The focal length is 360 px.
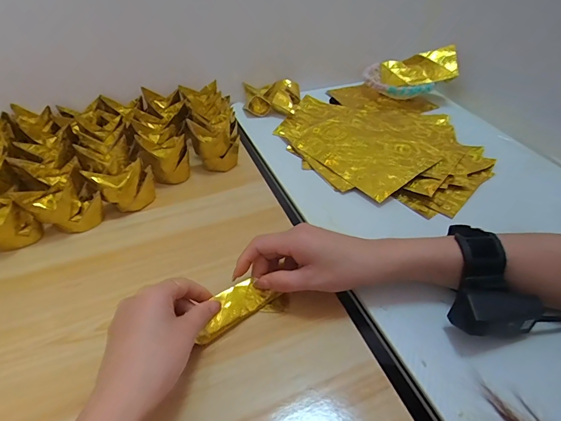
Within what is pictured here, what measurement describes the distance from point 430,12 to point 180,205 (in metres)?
0.448

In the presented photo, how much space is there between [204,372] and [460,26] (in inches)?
22.85

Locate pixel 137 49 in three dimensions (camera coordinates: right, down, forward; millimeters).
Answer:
(-212, -239, 540)

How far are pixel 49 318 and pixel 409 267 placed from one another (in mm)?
331

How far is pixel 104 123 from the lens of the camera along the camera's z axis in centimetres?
50.1

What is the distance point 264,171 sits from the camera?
19.78 inches

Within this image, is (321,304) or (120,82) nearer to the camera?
(321,304)

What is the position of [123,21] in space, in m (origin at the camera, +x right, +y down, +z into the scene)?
(-0.222, -0.268, 0.514)

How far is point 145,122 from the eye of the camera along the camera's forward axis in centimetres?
49.8

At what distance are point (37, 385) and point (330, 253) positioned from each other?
0.262 meters

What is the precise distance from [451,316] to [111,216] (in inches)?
14.97

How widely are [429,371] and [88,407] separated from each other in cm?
24.9

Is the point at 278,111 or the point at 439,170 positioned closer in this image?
the point at 439,170

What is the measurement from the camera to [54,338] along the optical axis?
32.2 cm

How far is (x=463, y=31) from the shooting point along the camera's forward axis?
55.7cm

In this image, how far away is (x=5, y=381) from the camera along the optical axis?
295mm

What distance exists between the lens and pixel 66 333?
0.325m

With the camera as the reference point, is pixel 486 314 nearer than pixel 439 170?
Yes

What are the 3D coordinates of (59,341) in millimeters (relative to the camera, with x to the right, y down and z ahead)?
(-194, 115, 320)

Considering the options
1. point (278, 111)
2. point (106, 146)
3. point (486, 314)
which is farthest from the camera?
point (278, 111)

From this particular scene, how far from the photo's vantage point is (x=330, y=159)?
1.621 ft

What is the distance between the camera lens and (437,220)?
42.5 cm

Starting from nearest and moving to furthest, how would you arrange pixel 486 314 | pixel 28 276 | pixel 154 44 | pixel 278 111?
pixel 486 314, pixel 28 276, pixel 154 44, pixel 278 111
